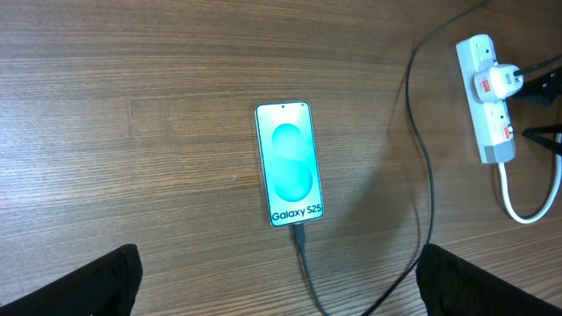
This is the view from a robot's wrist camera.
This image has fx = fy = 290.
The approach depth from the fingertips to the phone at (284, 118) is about 26.0 cm.
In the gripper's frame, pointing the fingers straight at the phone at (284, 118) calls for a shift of 0.3 cm to the right and 3.6 cm down.
